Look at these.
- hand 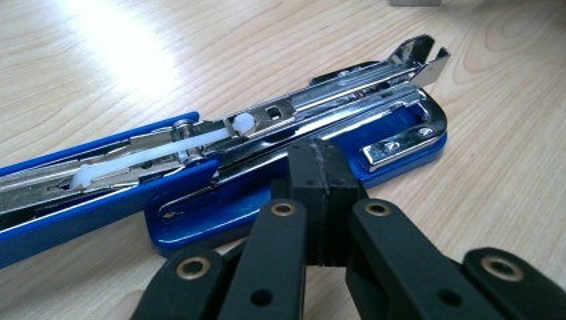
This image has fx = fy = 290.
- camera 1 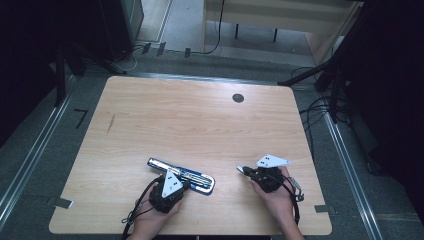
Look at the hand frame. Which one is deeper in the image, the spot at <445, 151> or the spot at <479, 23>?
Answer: the spot at <479, 23>
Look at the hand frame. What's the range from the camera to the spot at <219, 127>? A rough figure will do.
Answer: approx. 10cm
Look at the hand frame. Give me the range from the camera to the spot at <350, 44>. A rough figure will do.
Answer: approx. 18cm
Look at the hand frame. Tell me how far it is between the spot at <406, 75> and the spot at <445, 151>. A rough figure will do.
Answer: approx. 4cm
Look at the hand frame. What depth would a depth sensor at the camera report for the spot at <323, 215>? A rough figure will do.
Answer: approx. 8cm
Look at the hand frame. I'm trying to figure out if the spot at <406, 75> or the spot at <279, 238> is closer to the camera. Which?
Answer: the spot at <279, 238>
